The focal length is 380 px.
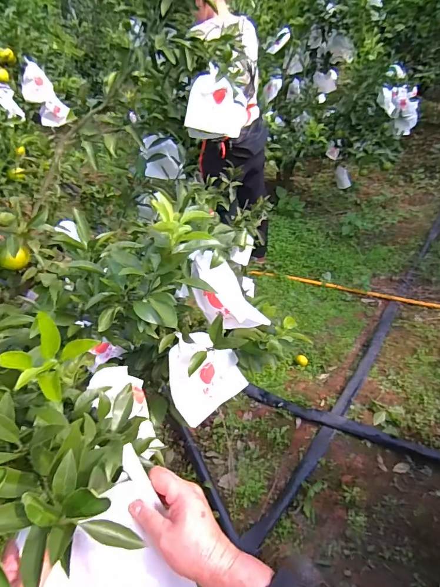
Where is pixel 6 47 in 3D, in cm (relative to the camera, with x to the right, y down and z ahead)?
(-84.2, -97.0, 148.4)

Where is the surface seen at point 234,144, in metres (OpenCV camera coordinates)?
(0.068, -0.697, 1.765)

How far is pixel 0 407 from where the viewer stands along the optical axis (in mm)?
350

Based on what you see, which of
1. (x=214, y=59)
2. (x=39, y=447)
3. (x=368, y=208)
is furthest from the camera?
(x=368, y=208)

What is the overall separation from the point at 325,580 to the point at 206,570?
41.11 inches

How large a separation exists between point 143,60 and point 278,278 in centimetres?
145.7

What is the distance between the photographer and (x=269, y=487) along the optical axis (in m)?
1.336

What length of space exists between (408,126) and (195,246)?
2.373 metres

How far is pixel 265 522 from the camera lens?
1.239m

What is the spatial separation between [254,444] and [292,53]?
2.323 m

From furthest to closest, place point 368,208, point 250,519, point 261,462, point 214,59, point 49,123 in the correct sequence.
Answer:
point 368,208
point 49,123
point 261,462
point 250,519
point 214,59

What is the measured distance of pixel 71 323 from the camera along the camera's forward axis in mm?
584

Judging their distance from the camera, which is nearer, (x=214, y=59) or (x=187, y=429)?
(x=214, y=59)

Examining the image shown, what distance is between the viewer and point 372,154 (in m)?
2.119

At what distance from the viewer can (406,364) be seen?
5.638 feet

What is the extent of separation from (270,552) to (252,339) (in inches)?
34.68

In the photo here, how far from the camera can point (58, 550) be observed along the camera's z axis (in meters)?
0.315

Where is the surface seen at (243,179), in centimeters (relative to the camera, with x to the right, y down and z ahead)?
(12.0, -58.5, 193.3)

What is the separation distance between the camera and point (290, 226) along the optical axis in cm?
256.1

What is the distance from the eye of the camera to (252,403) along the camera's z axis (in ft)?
5.215

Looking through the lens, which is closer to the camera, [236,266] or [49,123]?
[236,266]

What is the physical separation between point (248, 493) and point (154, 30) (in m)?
1.451
